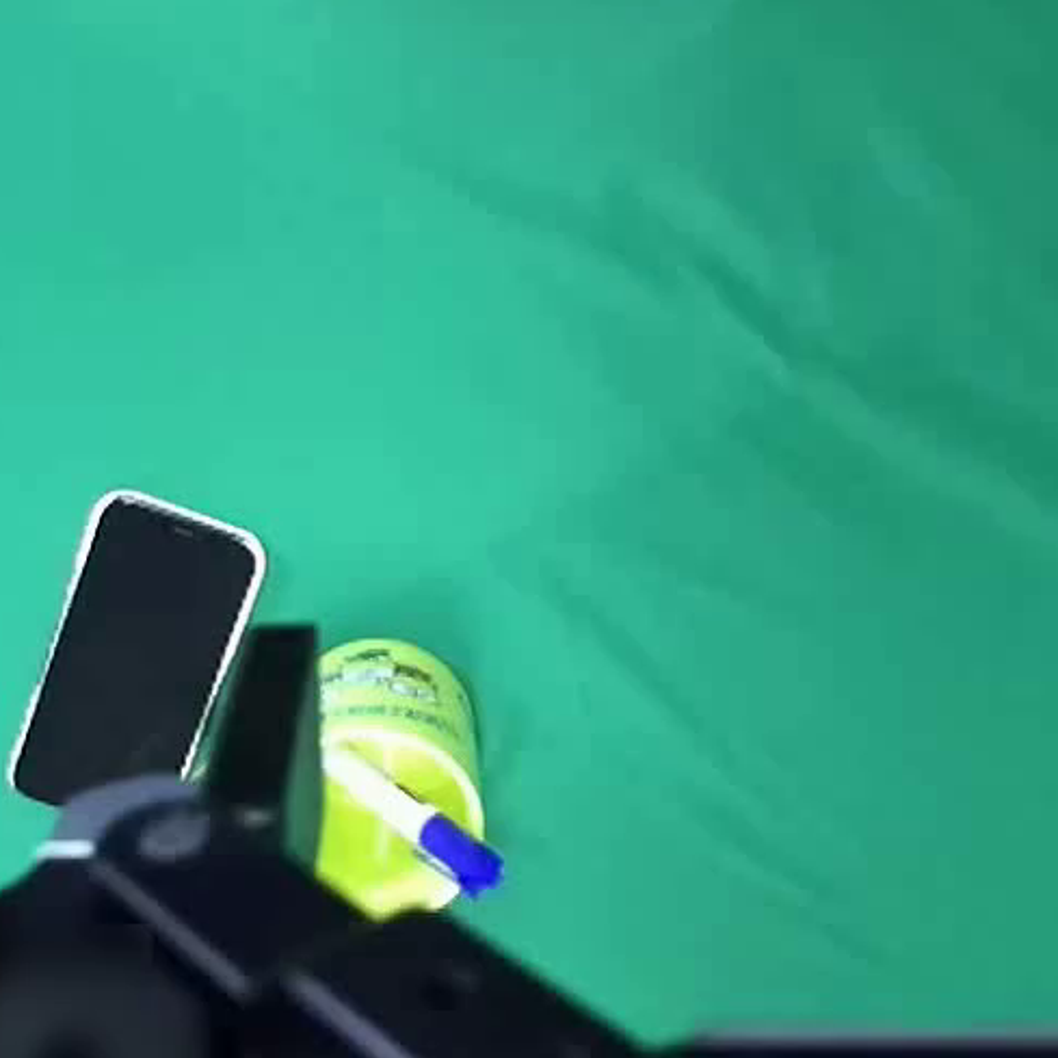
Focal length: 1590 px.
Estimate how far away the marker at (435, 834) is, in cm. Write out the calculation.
Real size ≈ 8.1 cm
Opposite edges: (341, 754), (495, 886)
Size in pixels = √((495 − 341)² + (886 − 754)²) = 203 px
Distance from the camera = focal length × real size / size in pixels = 1590 × 8.1 / 203 = 63.4 cm
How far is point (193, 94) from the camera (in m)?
0.625
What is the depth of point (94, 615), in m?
0.678
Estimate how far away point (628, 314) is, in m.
0.650
